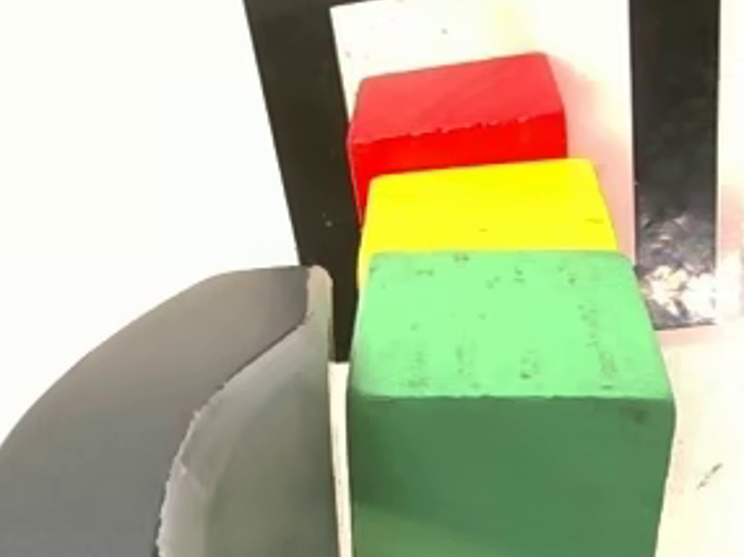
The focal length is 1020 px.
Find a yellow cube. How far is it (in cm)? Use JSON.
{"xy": [542, 204], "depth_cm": 16.5}
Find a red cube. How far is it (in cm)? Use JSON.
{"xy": [485, 110], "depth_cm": 19.2}
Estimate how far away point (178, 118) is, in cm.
23.3
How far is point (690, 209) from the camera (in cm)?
23.3
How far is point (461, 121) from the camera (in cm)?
19.0
